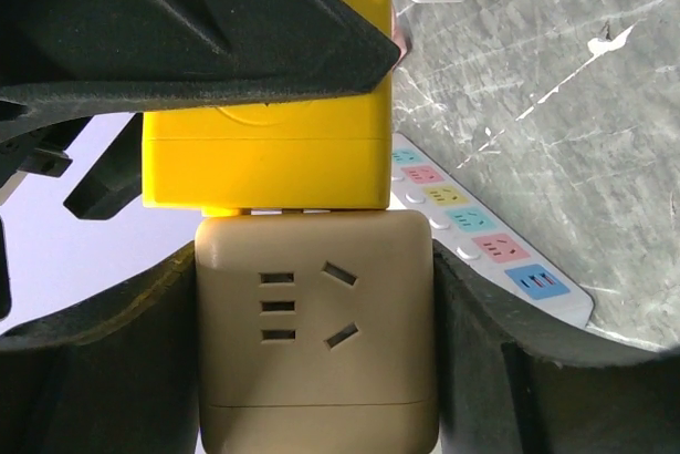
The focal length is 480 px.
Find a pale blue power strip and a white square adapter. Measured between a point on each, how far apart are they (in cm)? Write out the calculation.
Pale blue power strip: at (468, 227), depth ≈ 39.2 cm
White square adapter: at (317, 370), depth ≈ 10.3 cm
Offset across the image ≈ 10.7 cm
Depth offset = 39.2 − 10.3 = 28.9 cm
Distance = √(offset across the image² + depth offset²) = √(10.7² + 28.9²) = 30.8 cm
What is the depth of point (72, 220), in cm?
70.5
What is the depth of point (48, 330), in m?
0.076
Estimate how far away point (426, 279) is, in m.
0.110
